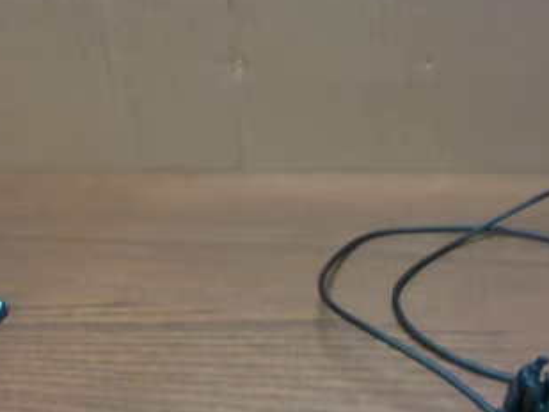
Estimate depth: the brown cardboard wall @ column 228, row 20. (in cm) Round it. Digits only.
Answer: 59
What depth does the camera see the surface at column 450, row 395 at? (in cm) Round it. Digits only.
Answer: 35
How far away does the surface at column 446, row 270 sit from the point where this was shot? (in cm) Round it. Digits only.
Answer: 46
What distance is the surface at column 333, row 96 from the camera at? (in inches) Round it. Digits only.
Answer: 24
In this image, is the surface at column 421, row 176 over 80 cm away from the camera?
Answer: no
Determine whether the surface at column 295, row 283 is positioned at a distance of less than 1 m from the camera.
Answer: yes
